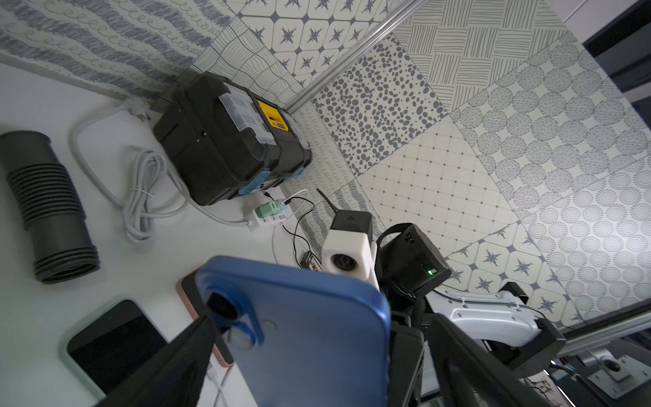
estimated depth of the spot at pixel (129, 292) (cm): 28.9
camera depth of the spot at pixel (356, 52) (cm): 75.9
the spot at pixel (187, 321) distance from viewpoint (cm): 32.7
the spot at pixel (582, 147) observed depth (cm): 59.6
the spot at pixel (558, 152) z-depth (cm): 61.1
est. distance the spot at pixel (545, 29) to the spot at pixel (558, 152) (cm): 31.0
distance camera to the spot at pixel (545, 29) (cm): 60.9
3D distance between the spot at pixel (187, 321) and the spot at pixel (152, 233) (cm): 12.8
